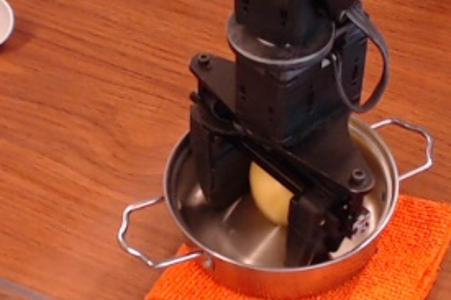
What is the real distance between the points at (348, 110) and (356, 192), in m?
0.04
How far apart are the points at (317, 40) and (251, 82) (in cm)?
3.3
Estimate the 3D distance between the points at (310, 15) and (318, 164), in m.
0.06
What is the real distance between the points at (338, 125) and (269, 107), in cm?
3.4
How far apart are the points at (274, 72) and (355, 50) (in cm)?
3.8
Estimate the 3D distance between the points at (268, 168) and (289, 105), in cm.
4.6
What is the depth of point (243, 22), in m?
0.36
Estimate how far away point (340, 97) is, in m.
0.40
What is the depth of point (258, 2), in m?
0.35
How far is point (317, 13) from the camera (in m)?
0.35
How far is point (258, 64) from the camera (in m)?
0.36
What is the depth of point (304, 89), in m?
0.38
